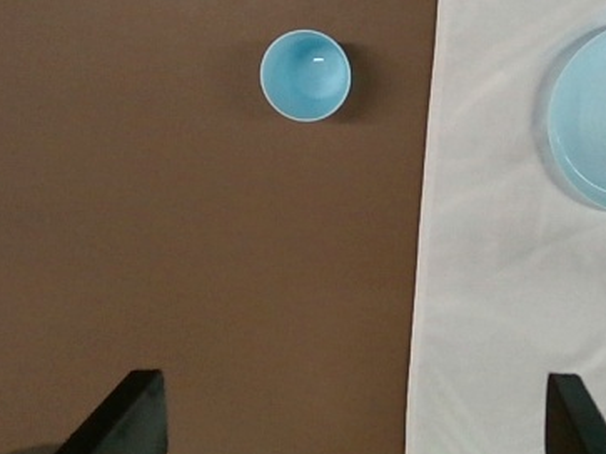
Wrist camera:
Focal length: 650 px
Operator: Pixel (499,386) is how far from the camera? (Unit: centimeters) Round it.
Robot: 68
Operator: Checking: how far is pixel (124,54) from my camera right now? (Unit: centimeters) Round it.
Robot: 64
Operator: Looking at this photo, is pixel (605,17) or pixel (201,105) farther from where the picture was taken?
Robot: pixel (201,105)
Operator: What depth does the camera see pixel (413,89) at? (Unit: centimeters) Round it.
Robot: 61
Operator: Along the viewing direction, how far away is pixel (264,90)? (Unit: centimeters) Round it.
Robot: 58
Operator: Looking at this photo, what's the depth of pixel (271,117)? (Unit: centimeters) Round it.
Robot: 64
